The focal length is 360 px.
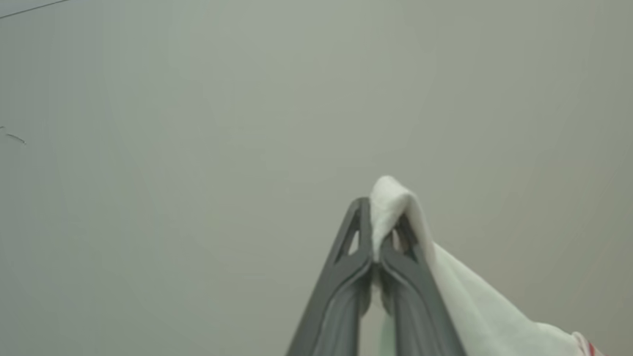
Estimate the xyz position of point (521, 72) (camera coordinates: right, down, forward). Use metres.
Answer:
(0.290, -0.152, 0.476)

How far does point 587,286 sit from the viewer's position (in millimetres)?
438

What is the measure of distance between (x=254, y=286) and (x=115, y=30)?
1.196ft

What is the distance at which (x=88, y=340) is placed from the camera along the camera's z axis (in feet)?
1.388

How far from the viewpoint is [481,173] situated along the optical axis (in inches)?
18.01

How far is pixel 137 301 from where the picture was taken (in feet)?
1.415

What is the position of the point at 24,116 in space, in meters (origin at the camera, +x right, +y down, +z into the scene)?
(-0.348, -0.074, 0.460)

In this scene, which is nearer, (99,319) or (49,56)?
(99,319)

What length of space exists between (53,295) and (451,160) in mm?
505

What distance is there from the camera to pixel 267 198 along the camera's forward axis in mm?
453

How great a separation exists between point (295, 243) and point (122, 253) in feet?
0.658

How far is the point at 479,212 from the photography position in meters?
0.450

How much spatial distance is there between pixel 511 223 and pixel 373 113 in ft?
0.777

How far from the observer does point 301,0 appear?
19.07 inches

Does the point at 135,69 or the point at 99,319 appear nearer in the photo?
the point at 99,319

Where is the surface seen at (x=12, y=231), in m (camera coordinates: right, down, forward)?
(-0.352, 0.062, 0.444)

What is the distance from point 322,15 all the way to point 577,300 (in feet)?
1.697

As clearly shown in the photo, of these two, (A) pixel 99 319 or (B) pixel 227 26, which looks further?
(B) pixel 227 26

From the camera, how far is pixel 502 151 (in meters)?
0.462

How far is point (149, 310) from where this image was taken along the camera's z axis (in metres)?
0.430

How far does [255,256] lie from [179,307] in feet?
0.337
